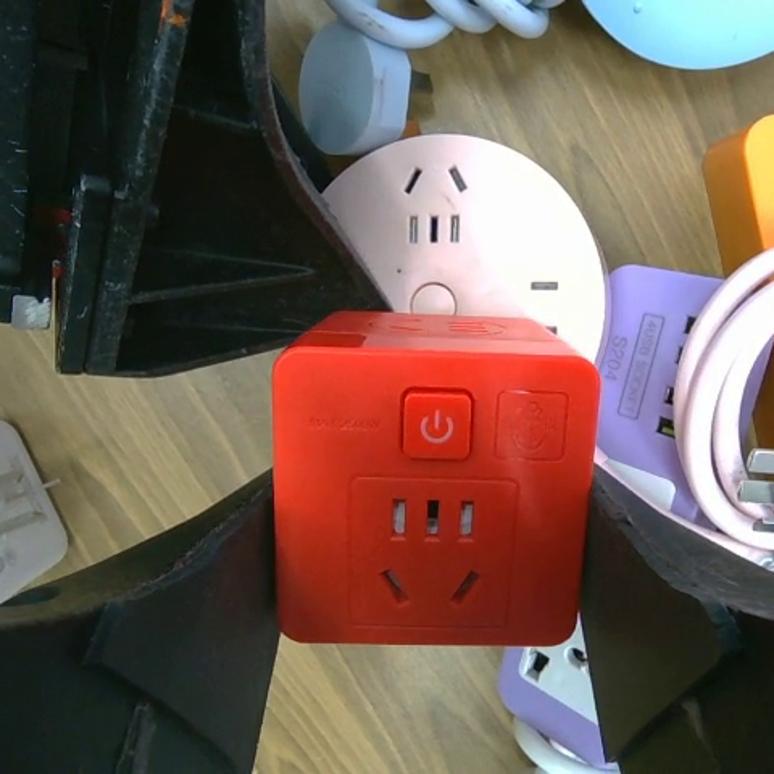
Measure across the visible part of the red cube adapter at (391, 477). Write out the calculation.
Real size ≈ 5.8 cm
Edges: (274, 475), (591, 483)
Size in pixels = √((591 − 274)² + (483 − 475)²) = 317 px
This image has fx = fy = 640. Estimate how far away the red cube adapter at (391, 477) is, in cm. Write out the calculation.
Distance from the camera = focal length × real size ÷ size in pixels = 640 × 5.8 ÷ 317 = 11.7 cm
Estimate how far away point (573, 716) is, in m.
0.210
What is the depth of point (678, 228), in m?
0.229
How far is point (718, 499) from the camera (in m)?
0.174
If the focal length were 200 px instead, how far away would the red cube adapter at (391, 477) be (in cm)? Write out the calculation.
Distance from the camera = focal length × real size ÷ size in pixels = 200 × 5.8 ÷ 317 = 3.7 cm
